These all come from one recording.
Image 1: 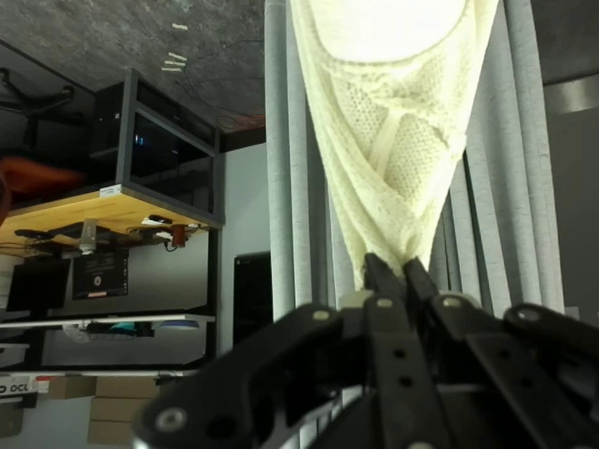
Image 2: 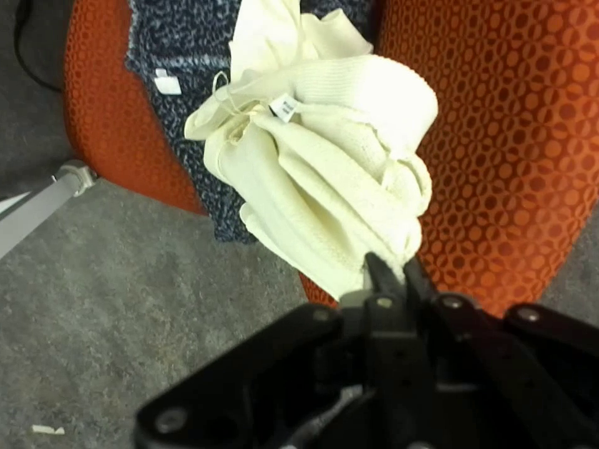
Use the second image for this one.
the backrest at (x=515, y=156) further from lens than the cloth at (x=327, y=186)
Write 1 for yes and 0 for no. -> 1
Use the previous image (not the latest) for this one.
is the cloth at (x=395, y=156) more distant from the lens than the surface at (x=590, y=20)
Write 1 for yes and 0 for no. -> 0
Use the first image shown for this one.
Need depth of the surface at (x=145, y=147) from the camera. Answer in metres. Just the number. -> 2.87
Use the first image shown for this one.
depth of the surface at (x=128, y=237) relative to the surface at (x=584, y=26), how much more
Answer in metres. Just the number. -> 0.97
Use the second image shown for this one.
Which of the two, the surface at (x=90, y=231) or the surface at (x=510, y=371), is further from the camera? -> surface at (x=90, y=231)
